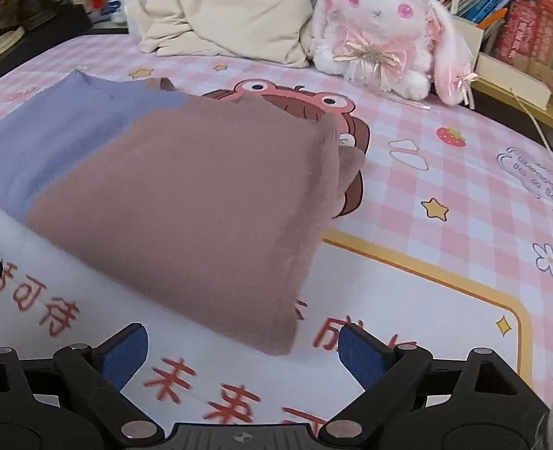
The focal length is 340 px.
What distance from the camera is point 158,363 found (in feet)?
0.561

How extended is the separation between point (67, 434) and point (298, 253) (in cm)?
15.5

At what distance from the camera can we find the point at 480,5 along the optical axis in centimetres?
37.2

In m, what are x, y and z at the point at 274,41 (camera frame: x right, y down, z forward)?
(0.003, -0.253, 0.435)

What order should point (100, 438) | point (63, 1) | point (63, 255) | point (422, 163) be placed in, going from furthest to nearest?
point (63, 1) > point (422, 163) > point (63, 255) > point (100, 438)

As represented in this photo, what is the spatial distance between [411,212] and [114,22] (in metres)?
0.729

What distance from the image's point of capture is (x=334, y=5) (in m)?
0.362

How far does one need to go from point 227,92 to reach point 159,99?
84 mm

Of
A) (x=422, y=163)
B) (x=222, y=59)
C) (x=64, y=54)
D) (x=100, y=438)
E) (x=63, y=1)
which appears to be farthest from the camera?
(x=63, y=1)

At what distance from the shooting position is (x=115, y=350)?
3.59 inches

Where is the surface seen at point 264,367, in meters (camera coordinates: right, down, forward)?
(-0.005, 0.076, 0.176)

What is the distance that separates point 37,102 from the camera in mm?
319

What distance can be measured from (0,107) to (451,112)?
636mm

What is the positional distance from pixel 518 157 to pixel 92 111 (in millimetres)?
488

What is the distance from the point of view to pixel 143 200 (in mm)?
222

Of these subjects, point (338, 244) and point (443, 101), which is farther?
point (443, 101)

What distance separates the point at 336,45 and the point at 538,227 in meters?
0.313

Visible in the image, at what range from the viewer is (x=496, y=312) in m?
0.206

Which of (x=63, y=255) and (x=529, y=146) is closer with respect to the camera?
(x=63, y=255)

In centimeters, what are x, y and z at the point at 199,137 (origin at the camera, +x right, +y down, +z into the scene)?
(-6.1, -7.1, 27.3)

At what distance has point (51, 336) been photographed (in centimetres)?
16.9

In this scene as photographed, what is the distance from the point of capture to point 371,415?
2.38 inches

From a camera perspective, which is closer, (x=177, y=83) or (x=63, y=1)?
(x=177, y=83)
